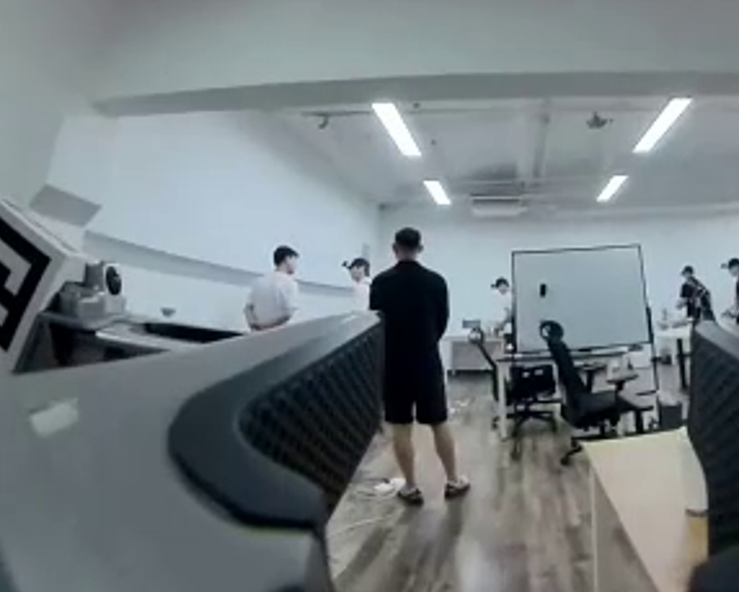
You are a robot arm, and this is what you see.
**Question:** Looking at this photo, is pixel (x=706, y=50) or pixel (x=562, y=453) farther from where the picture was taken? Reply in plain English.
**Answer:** Comparing pixel (x=706, y=50) with pixel (x=562, y=453), the object at greater depth is pixel (x=562, y=453).

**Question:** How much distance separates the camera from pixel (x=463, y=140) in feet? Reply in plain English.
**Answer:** Pixel (x=463, y=140) appears at a camera distance of 16.0 feet.

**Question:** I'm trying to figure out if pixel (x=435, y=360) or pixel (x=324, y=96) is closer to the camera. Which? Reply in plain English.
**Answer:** Comparing pixel (x=435, y=360) and pixel (x=324, y=96), the smaller distance from the camera belongs to pixel (x=324, y=96).

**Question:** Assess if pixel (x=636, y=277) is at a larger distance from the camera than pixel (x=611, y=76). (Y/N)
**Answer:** Y

